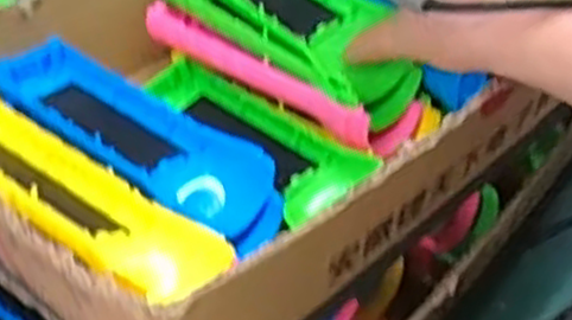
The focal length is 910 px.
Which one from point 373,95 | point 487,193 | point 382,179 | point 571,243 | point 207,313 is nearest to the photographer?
point 207,313

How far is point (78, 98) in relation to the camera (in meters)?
0.474

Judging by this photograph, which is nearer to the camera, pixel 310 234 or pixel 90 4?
pixel 310 234

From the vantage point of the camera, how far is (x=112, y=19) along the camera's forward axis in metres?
0.497

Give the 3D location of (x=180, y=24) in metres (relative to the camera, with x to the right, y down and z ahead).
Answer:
(-0.054, -0.070, 0.475)

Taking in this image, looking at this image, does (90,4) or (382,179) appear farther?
(90,4)

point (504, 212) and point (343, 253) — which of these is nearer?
point (343, 253)

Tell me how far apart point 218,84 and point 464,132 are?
0.517ft

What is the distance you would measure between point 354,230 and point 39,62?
20.9cm

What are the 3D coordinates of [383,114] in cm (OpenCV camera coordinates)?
(4.9, -2.3, 45.1)

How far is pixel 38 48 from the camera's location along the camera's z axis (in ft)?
1.545

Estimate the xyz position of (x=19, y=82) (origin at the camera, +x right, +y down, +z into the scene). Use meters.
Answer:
(-0.133, -0.039, 0.462)

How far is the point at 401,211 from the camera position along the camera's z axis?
0.379 meters

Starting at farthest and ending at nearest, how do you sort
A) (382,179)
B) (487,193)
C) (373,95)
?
(487,193)
(373,95)
(382,179)

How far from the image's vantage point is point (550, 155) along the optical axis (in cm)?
55.1

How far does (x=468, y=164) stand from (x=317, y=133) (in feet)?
0.248

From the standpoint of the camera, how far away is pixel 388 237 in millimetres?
383

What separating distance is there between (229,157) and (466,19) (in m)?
0.122

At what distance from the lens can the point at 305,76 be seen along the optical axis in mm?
434

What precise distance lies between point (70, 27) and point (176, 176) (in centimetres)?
11.5

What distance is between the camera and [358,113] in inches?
16.34

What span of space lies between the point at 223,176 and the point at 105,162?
5.2cm

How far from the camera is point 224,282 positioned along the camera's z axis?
1.004 ft
